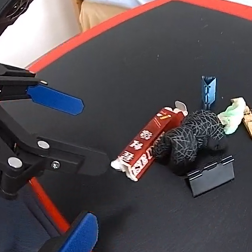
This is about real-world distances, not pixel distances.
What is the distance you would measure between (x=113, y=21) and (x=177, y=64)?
0.770 ft

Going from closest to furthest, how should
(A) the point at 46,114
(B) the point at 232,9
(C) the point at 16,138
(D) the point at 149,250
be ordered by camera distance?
1. (C) the point at 16,138
2. (D) the point at 149,250
3. (A) the point at 46,114
4. (B) the point at 232,9

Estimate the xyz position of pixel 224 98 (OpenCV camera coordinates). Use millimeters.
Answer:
(110, -32, 252)

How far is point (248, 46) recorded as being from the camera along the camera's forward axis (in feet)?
1.049

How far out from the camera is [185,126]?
0.633ft

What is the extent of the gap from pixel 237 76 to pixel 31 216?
1.085 ft

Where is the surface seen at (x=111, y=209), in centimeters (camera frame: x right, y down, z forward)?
(-1.5, 7.0, 19.7)

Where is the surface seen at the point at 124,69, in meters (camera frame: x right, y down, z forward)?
(-0.004, -0.080, 0.337)

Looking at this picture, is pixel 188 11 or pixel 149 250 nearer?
pixel 149 250

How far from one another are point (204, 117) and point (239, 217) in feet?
0.288

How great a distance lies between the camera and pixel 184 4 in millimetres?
484

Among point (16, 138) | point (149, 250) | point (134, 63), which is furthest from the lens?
point (134, 63)

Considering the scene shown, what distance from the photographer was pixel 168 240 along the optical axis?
16.6cm

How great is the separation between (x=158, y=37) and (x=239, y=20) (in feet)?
0.534

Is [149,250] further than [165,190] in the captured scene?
No

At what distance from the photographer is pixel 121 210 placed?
0.194 metres

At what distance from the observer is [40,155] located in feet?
0.405

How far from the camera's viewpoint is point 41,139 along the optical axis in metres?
0.129

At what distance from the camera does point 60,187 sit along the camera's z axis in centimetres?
22.6

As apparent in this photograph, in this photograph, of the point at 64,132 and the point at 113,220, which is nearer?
the point at 113,220

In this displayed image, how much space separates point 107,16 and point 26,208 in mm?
825

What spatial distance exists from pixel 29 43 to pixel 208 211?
1593mm

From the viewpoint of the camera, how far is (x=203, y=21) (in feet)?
1.321
